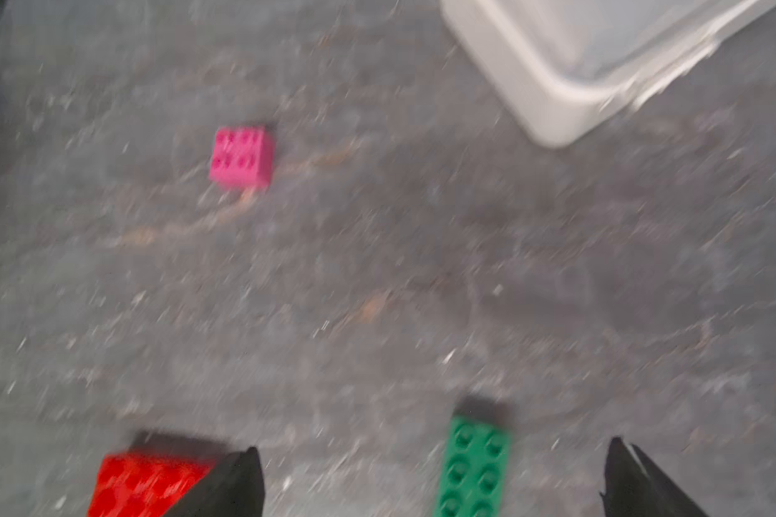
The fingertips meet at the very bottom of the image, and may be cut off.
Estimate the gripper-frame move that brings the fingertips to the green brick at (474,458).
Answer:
Go 0.024 meters right, 0.102 meters down and 0.088 meters forward.
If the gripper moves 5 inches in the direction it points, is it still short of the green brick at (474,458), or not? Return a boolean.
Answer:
false
